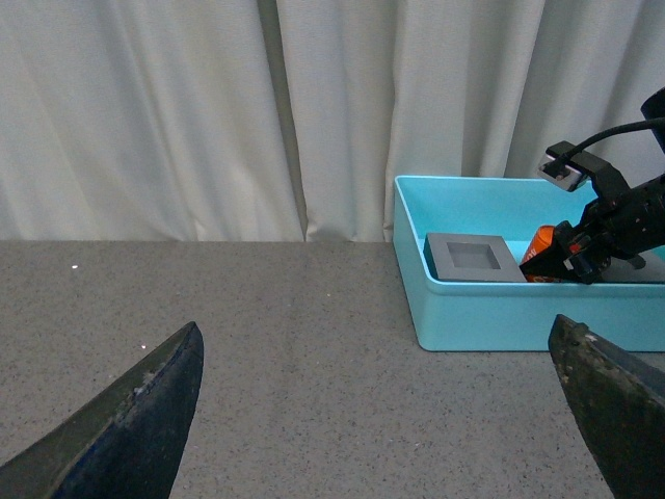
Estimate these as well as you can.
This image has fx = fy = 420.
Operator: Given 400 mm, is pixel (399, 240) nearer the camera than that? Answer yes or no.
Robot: No.
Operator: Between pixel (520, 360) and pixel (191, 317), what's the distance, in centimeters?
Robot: 37.3 cm.
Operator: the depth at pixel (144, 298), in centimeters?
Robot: 51.4 cm.
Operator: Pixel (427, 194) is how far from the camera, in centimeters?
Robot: 59.7 cm.
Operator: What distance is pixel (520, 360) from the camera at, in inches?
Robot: 17.5 in.
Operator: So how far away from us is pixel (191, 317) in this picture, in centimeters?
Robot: 48.9 cm.
